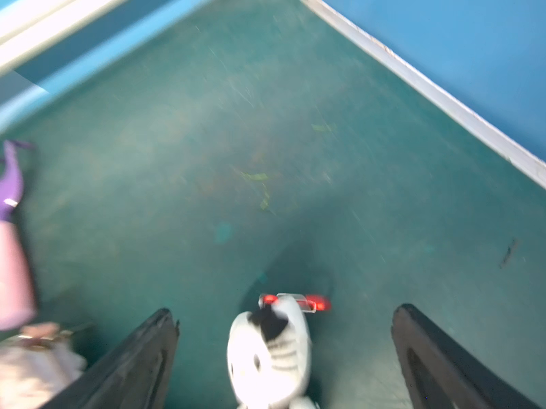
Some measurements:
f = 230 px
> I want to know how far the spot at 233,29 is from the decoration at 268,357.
approx. 14.8 inches
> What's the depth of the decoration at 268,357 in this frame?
approx. 6.1 inches
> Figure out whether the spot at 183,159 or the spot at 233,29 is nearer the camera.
the spot at 183,159
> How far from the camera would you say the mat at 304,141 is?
approx. 9.5 inches
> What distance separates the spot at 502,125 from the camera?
approx. 8.0 inches
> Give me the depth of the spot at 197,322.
approx. 8.0 inches
